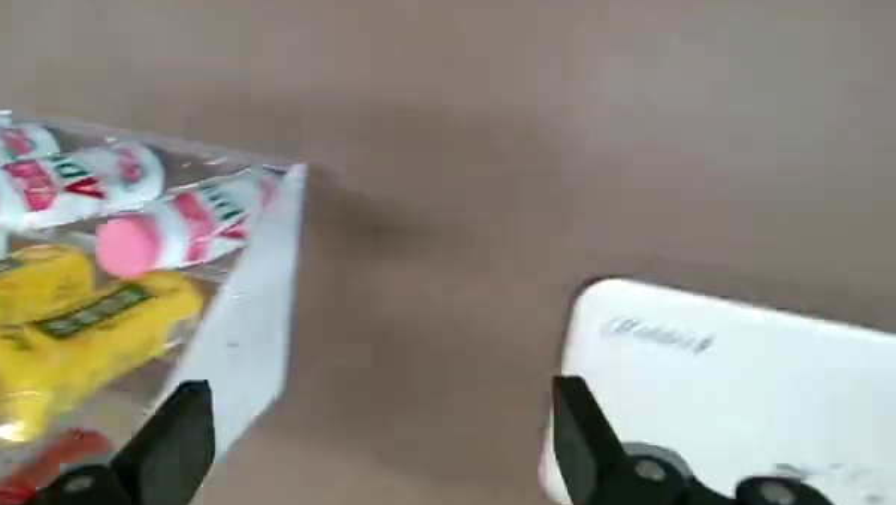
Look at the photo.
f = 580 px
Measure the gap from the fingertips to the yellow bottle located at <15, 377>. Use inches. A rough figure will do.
11

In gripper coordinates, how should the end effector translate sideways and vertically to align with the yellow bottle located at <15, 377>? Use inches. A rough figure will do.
8 left, 3 down

